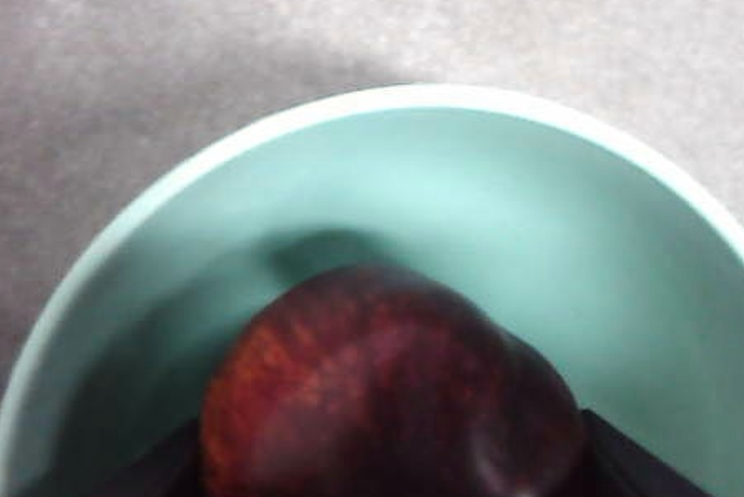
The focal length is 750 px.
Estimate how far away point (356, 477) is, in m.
0.091
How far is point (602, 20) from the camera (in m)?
0.171
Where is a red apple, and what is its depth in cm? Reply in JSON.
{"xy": [396, 482], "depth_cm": 9.1}
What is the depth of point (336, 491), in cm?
9.1
